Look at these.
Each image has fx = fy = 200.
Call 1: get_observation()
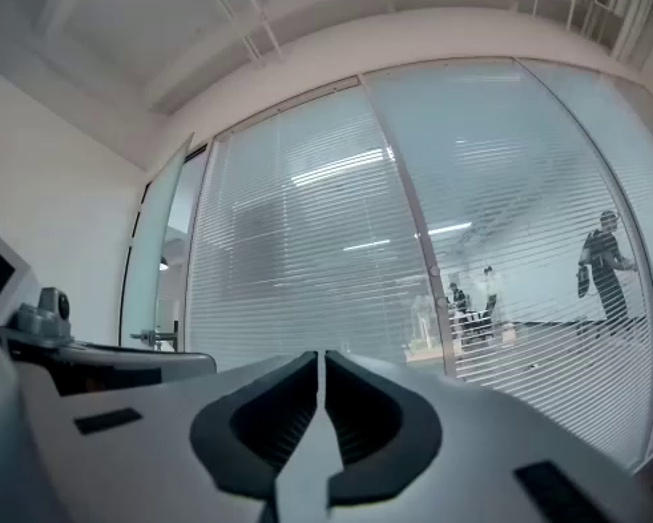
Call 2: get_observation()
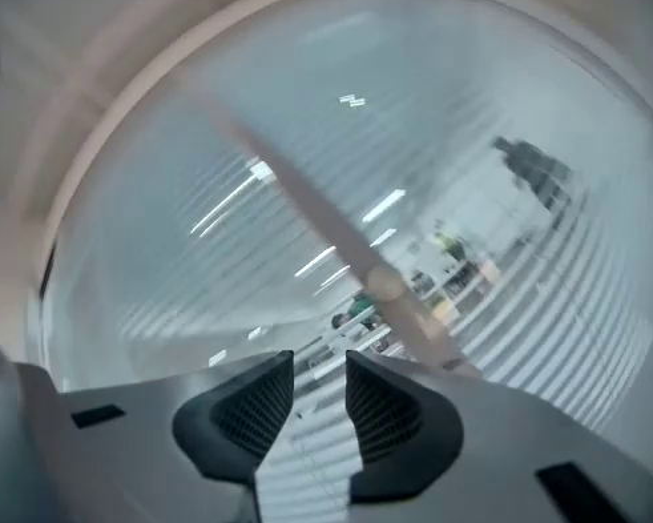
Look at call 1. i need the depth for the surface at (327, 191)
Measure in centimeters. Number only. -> 83.4
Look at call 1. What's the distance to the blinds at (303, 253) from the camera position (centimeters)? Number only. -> 79.6
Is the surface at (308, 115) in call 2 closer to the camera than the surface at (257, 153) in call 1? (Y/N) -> Y
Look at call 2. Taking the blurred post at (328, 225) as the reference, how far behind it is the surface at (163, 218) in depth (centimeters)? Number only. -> 10.0
